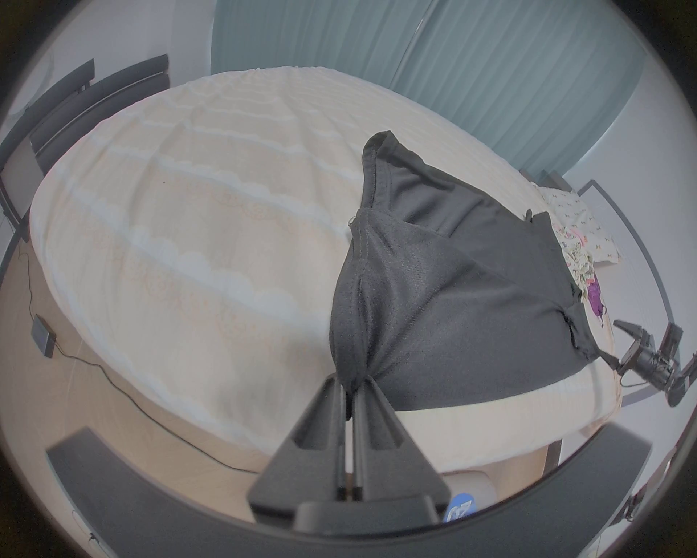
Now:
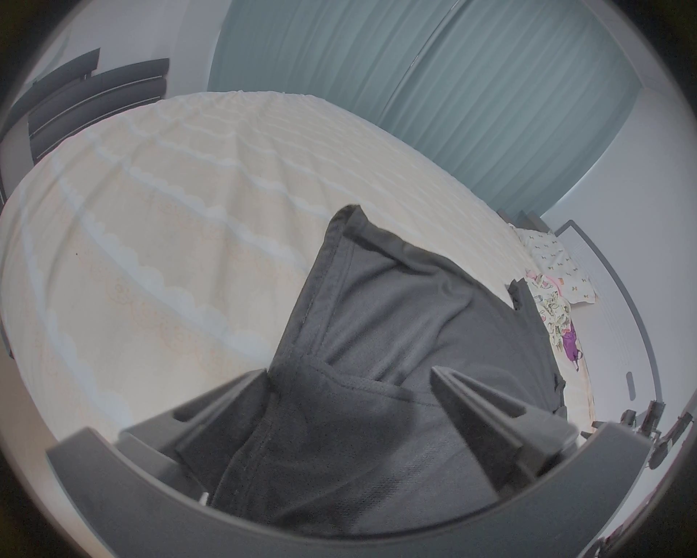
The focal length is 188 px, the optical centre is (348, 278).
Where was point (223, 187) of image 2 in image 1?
[292, 134]
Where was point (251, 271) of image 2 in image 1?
[338, 186]
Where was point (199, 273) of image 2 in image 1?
[298, 185]
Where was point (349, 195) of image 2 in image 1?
hidden
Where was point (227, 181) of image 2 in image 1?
[293, 130]
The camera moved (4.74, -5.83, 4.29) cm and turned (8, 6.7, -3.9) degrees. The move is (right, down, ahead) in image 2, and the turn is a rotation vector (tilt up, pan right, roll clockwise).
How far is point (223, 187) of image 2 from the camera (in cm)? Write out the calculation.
Same point in image 1: (292, 134)
Lens distortion: too large to triangulate
Depth ≈ 15.8 cm
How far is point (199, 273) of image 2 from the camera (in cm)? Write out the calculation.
Same point in image 1: (298, 185)
Lens distortion: too large to triangulate
Depth ≈ 11.0 cm
